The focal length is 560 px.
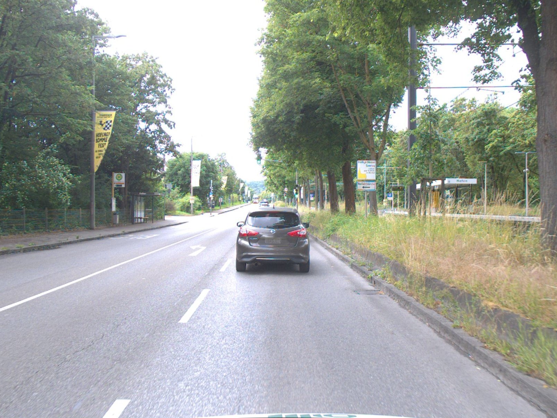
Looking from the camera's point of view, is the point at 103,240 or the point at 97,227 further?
the point at 97,227

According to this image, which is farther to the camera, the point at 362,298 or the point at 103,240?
the point at 103,240

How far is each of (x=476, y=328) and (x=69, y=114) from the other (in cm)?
2745

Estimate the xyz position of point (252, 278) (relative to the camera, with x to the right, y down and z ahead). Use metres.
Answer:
(-0.57, 1.44, 12.29)

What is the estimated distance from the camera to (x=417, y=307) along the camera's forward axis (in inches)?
326

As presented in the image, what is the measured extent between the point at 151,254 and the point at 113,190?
21.8 m

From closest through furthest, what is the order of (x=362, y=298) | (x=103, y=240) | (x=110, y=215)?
(x=362, y=298) → (x=103, y=240) → (x=110, y=215)

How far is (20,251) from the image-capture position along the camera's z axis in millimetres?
18771

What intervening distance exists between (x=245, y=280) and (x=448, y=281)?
4.98m

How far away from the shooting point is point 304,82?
2238cm

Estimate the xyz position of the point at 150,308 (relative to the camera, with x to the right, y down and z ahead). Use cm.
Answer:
(-190, 140, 836)

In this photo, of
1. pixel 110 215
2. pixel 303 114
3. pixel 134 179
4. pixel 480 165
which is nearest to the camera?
pixel 303 114

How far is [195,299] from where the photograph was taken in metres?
9.15

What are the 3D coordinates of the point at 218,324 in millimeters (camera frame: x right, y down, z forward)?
(-787, 1452, 7420)

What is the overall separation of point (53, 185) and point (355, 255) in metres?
16.1

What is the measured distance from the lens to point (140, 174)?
44686 mm

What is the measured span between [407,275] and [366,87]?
537 inches

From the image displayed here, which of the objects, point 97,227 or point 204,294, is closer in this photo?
point 204,294

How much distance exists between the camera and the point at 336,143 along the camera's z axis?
30286mm

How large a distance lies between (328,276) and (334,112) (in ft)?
54.4

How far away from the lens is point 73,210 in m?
33.0

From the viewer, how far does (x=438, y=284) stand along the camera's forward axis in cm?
879

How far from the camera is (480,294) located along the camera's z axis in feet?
23.8
